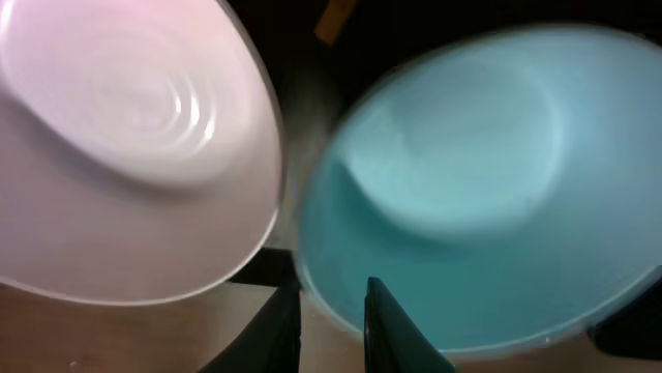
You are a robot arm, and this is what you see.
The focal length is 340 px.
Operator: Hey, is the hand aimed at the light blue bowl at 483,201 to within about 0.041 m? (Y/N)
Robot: N.
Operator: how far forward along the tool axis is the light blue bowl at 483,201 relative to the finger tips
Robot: About 5.4 cm.
